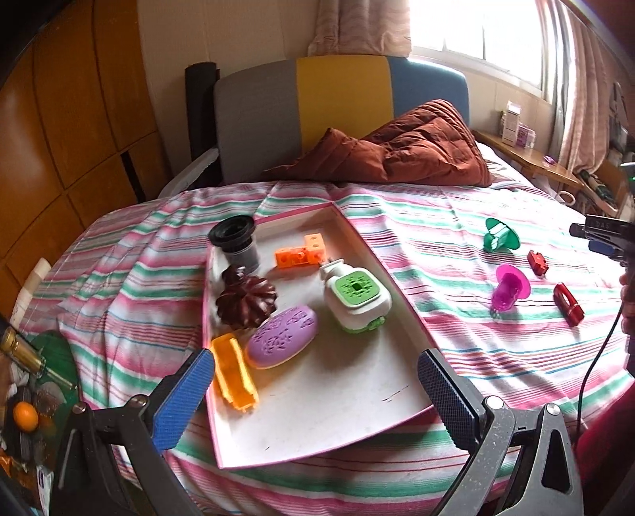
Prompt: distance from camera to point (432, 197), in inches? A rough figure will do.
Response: 16

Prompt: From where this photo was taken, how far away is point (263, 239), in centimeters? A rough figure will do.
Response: 34

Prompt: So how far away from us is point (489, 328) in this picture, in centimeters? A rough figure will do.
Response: 21

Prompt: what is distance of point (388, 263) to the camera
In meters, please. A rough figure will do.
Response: 0.29

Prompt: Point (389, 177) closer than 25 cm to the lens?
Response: no

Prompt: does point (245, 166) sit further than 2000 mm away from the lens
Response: no

